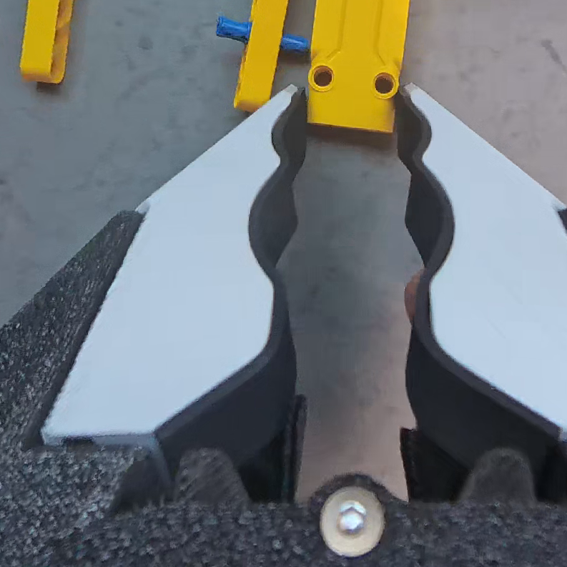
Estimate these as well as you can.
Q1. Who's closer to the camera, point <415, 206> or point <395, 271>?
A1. Point <415, 206>

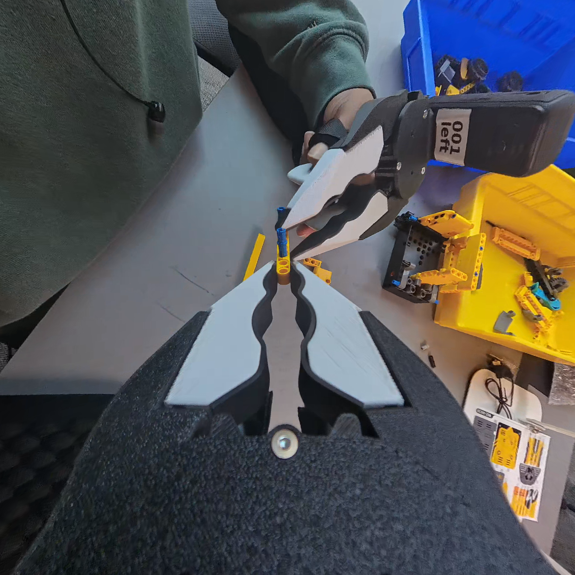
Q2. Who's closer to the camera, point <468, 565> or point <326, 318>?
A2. Point <468, 565>

